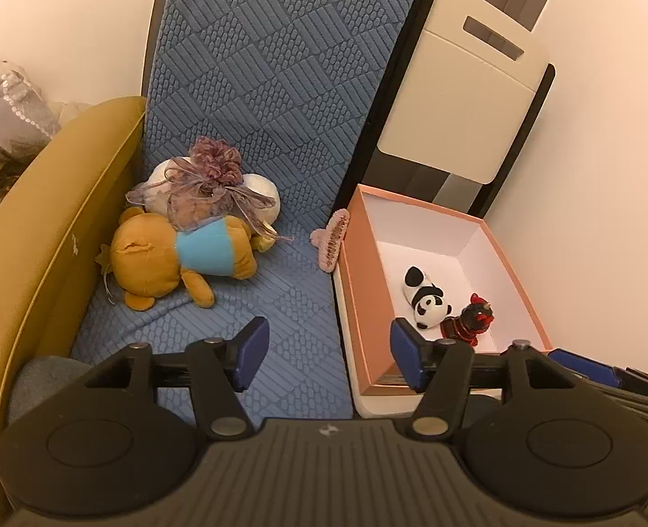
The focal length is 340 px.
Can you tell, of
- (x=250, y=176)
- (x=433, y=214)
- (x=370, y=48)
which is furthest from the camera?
(x=433, y=214)

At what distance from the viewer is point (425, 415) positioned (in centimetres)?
6.5

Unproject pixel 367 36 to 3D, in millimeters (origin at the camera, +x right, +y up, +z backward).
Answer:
(65, 346, -432)

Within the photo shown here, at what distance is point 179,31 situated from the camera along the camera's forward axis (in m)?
0.388

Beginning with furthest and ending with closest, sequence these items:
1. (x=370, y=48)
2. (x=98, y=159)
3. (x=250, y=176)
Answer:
(x=250, y=176) → (x=370, y=48) → (x=98, y=159)

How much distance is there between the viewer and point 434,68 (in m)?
0.492

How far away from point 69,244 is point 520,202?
0.879 metres

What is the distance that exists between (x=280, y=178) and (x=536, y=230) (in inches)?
22.51

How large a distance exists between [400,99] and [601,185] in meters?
0.440

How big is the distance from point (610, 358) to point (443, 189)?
768 millimetres

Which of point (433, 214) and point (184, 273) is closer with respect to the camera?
point (184, 273)

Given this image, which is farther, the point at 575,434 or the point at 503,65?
the point at 503,65

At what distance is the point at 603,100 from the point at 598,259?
34.1 centimetres

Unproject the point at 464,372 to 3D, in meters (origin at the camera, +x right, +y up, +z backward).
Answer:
(0.037, -0.029, -0.082)

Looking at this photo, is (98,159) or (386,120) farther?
(386,120)

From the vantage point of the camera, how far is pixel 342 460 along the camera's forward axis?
5.3cm

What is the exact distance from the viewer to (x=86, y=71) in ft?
2.079

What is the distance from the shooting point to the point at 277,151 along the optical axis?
555mm

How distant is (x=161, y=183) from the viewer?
469 millimetres

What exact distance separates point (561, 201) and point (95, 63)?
1.193 metres

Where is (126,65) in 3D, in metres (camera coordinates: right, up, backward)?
(-0.525, 0.513, -0.666)

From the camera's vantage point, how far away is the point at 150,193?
47.9cm

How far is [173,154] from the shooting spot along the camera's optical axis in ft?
1.717
